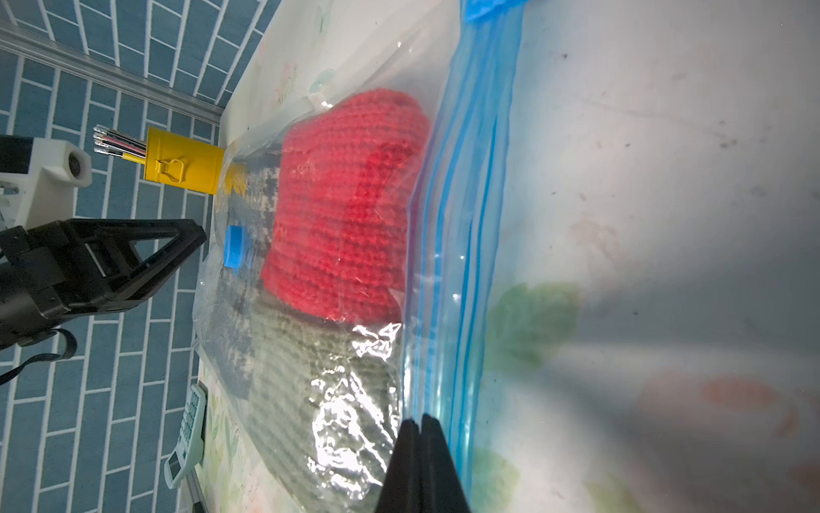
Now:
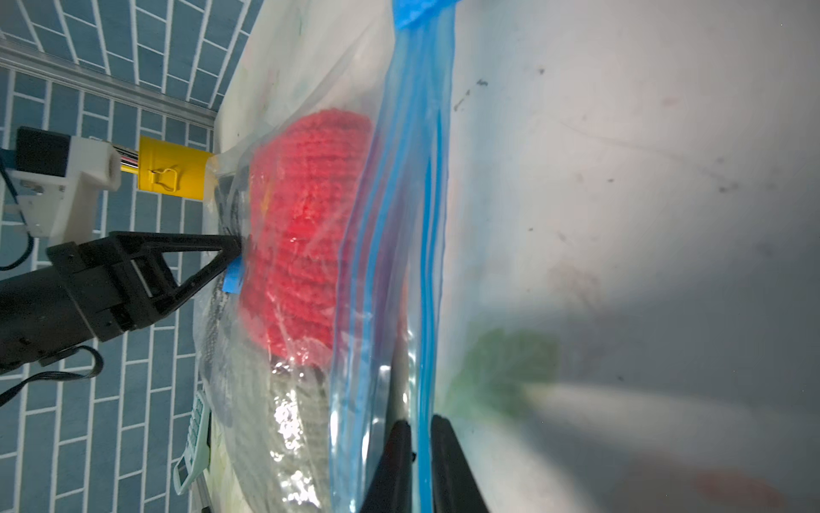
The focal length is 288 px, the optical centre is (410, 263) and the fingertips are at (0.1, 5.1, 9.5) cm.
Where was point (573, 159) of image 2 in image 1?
[593, 129]
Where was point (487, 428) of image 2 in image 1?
[509, 376]
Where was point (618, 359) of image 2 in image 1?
[634, 299]
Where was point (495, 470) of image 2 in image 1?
[517, 413]
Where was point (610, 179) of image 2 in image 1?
[627, 144]
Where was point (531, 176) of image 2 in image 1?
[555, 146]
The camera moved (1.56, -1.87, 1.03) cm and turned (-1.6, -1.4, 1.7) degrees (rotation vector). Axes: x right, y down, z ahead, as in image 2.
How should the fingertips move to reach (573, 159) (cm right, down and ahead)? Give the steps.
In image 1: (593, 129)
Lens distortion: small
Corrected for the turn = (593, 129) rotated by (1.6, 1.4, -1.7) degrees = (601, 111)
Shift in y = 111 - 159 = -48 px
Pixels from centre = 111 - 263 = -152 px
Depth = (focal length × move down - pixels from centre × move ahead) / shift = (288 × (-1.87) - (-152) × 1.03) / (-48) = (-538.56 - (-156.56)) / (-48) = -382 / (-48) = 8.0 cm
Right of the camera ≈ 4.5 cm
Down from the camera ≈ -2.7 cm
From the fingertips = (right, down, depth) - fingertips = (4.5, -2.7, 8.0) - (0.1, 5.1, 9.5) = (4.4, -7.8, -1.5) cm
Would the fingertips close on that exact spot? no
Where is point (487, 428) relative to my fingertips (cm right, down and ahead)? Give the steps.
In image 1: (509, 376)
Lens distortion: small
Corrected for the turn = (509, 376) rotated by (1.6, 1.4, -1.7) degrees = (519, 365)
Shift in y = 365 - 428 = -63 px
Pixels from centre = 365 - 263 = 102 px
Depth = (focal length × move down - pixels from centre × move ahead) / shift = (288 × (-1.87) - 102 × 1.03) / (-63) = (-538.56 - 105.06) / (-63) = -643.62 / (-63) = 10.2 cm
Right of the camera ≈ 2.7 cm
Down from the camera ≈ 5.4 cm
From the fingertips = (right, down, depth) - fingertips = (2.7, 5.4, 10.2) - (0.1, 5.1, 9.5) = (2.6, 0.3, 0.7) cm
Would the fingertips close on that exact spot? maybe
